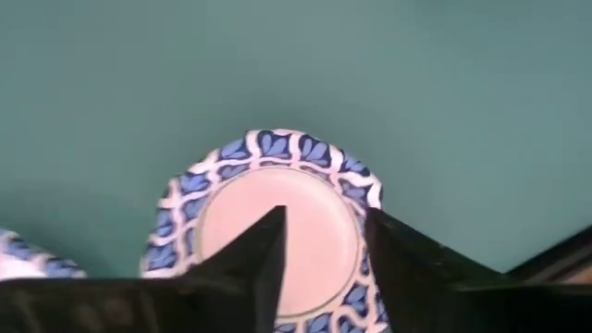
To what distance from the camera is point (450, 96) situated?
0.209 m

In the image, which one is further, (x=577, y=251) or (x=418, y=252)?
(x=577, y=251)

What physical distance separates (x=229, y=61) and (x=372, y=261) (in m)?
0.165

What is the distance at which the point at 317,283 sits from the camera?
153 millimetres

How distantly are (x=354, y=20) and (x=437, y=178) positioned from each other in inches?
4.93

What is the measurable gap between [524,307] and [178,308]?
0.145ft

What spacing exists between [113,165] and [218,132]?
80 mm

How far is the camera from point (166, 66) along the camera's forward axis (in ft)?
0.669

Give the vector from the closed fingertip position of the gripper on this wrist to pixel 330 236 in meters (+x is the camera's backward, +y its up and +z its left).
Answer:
(-0.044, -0.016, -0.006)

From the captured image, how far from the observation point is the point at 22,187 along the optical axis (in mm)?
214

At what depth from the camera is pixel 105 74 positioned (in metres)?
0.204

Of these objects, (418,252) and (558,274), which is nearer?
(418,252)

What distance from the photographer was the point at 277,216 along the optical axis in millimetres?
95

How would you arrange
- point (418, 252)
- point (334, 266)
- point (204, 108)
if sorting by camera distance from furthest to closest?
point (204, 108)
point (334, 266)
point (418, 252)

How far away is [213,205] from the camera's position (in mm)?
170

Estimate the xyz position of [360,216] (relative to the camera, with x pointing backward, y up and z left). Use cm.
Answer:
(-14.8, -2.4, -3.1)

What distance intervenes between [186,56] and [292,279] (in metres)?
0.160

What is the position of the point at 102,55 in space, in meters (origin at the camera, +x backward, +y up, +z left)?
(-0.203, 0.077, 0.134)

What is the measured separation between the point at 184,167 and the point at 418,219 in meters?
0.175

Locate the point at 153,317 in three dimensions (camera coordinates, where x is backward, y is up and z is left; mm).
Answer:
(-35, -18, 17)

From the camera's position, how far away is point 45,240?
0.219m

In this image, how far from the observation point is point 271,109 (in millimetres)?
209

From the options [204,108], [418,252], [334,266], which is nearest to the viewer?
[418,252]

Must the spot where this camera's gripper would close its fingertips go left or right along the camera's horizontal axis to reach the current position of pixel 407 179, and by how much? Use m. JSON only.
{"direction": "right", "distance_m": 0.069}

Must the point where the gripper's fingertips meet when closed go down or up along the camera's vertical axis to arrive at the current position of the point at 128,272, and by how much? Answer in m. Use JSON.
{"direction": "down", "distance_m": 0.060}

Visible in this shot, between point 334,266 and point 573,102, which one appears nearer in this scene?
point 334,266

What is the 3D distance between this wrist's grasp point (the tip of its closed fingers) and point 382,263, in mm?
28
